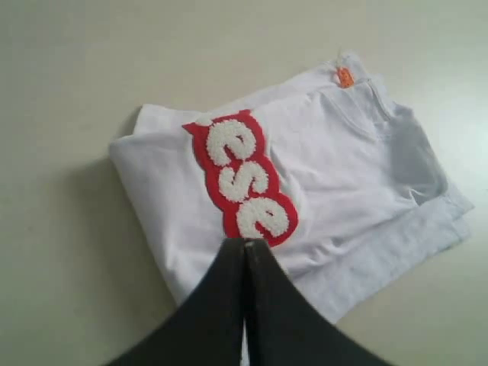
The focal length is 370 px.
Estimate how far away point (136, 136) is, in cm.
32.2
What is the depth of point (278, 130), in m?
0.36
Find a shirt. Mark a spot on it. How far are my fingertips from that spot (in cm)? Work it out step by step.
Where the fingertips would meet: at (247, 265), depth ≈ 12.0 cm
Shirt: at (343, 175), depth ≈ 37.9 cm
Ahead = object depth − fingertip depth = 37.9 − 12.0 = 25.9 cm
Right of the fingertips ≈ 10.0 cm
Down from the fingertips ≈ -2.2 cm
Total distance = √(ahead² + right² + down²) = √(25.9² + 10.0² + (-2.2)²) = 27.9 cm
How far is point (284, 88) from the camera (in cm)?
42.5
